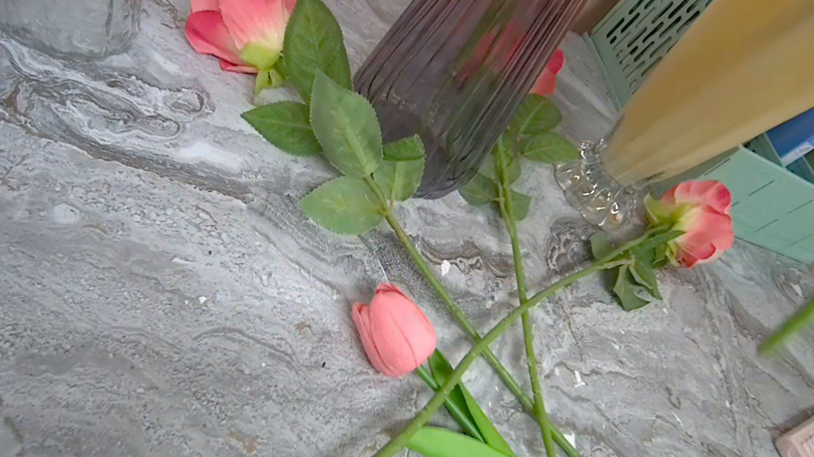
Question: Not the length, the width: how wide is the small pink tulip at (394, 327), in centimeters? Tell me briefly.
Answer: The small pink tulip at (394, 327) measures 3.4 cm across.

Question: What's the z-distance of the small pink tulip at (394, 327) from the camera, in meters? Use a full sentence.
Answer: The small pink tulip at (394, 327) sits 0.244 m from the camera.

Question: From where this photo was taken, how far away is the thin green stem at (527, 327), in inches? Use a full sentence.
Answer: The distance between the lens and the thin green stem at (527, 327) is 12.8 in.

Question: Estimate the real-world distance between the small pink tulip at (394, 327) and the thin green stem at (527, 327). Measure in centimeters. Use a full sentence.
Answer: The vector from the small pink tulip at (394, 327) to the thin green stem at (527, 327) has a length of 12.1 cm.

